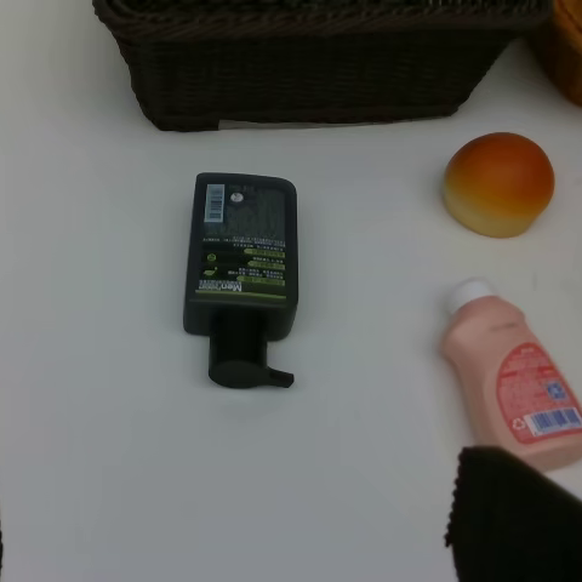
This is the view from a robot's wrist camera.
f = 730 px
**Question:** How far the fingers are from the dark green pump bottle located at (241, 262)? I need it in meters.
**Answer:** About 0.298 meters.

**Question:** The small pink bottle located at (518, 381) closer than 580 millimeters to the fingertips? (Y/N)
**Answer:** Y.

